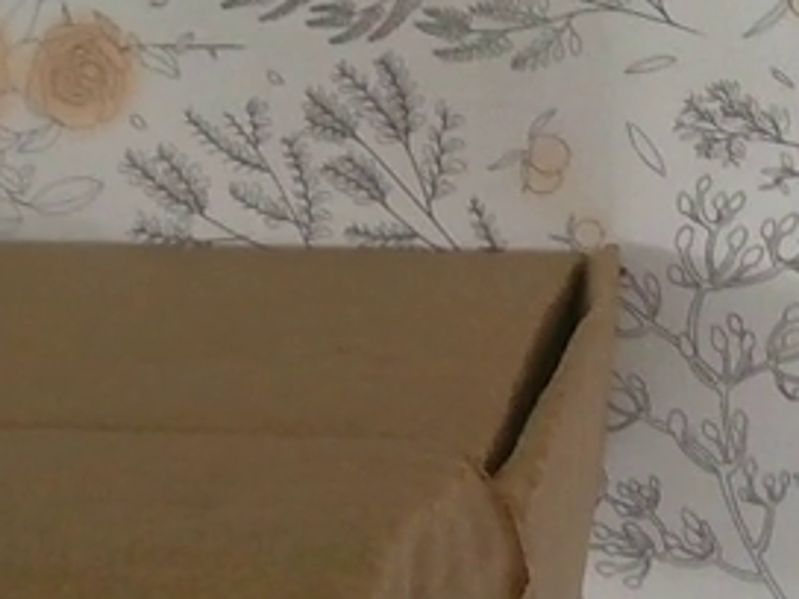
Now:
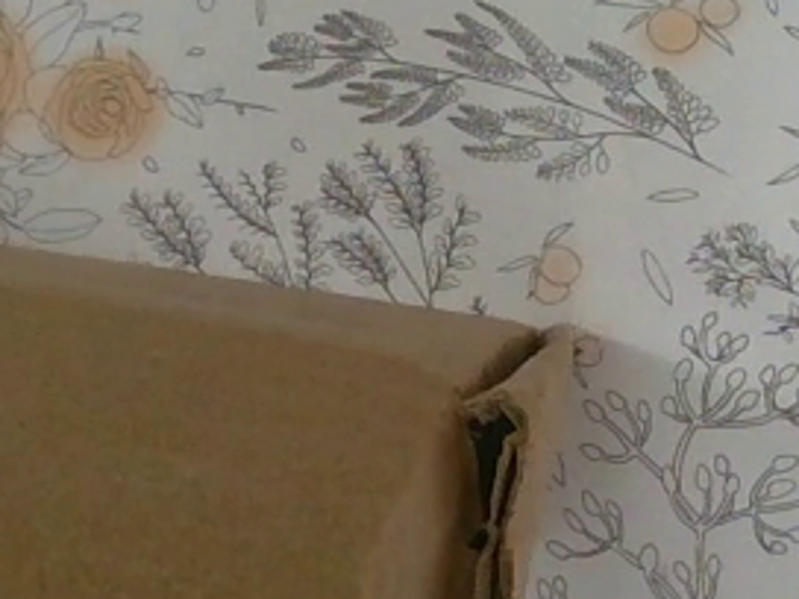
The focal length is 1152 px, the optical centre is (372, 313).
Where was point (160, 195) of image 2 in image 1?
[153, 150]
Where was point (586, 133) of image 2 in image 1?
[553, 16]
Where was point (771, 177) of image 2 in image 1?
[746, 29]
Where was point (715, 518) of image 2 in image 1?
[735, 375]
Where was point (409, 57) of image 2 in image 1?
out of view
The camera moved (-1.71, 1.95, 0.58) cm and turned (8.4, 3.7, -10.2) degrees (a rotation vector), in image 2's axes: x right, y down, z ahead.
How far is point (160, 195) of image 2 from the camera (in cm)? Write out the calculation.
Match in image 1: (153, 150)
Lens distortion: small
Without the rotation = (153, 150) rotated by (-8.4, -3.7, 10.2) degrees = (96, 275)
Shift in y = 275 - 195 = 80 px
Pixels from centre = 275 - 313 = -38 px
Depth = (focal length × move down - pixels from centre × move ahead) / shift = (1152 × 1.95 - (-38) × 0.58) / 80 = (2246.4 - (-22.04)) / 80 = 2268.44 / 80 = 28.4 cm
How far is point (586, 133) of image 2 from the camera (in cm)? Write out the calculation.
Match in image 1: (553, 16)
Lens distortion: small
Without the rotation = (553, 16) rotated by (-8.4, -3.7, 10.2) degrees = (507, 220)
Shift in y = 220 - 133 = 87 px
Pixels from centre = 220 - 313 = -93 px
Depth = (focal length × move down - pixels from centre × move ahead) / shift = (1152 × 1.95 - (-93) × 0.58) / 87 = (2246.4 - (-53.94)) / 87 = 2300.34 / 87 = 26.4 cm
